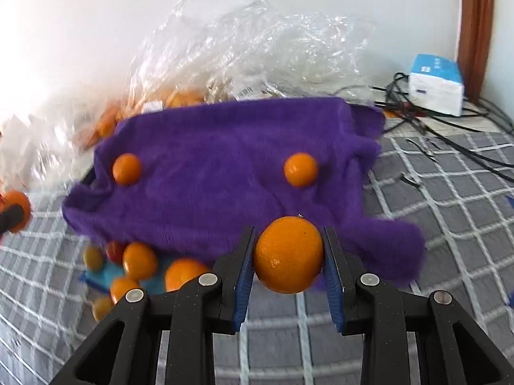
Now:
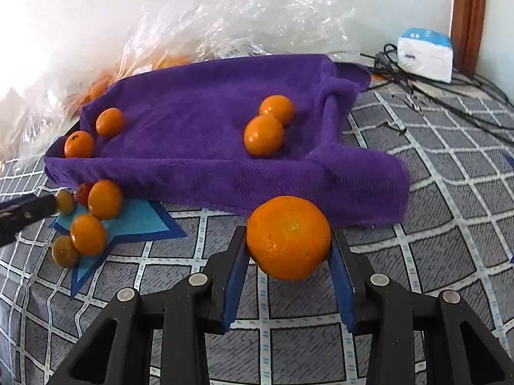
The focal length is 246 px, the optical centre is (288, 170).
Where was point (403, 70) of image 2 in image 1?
[414, 105]
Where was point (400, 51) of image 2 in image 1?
[412, 85]
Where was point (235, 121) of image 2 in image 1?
[259, 176]
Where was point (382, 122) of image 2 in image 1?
[399, 174]
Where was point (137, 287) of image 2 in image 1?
hidden
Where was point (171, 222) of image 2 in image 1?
hidden
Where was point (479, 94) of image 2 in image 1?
[487, 126]
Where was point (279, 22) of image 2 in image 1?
[291, 56]
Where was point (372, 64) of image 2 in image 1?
[384, 98]
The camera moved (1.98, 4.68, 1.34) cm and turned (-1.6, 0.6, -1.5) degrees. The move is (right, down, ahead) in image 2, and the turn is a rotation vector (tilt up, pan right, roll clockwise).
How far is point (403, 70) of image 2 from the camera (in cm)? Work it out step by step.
Match in image 1: (414, 105)
Lens distortion: too large to triangulate
Depth ≈ 31.9 cm
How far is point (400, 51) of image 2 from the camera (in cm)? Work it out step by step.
Match in image 1: (412, 85)
Lens distortion: too large to triangulate
Depth ≈ 31.2 cm
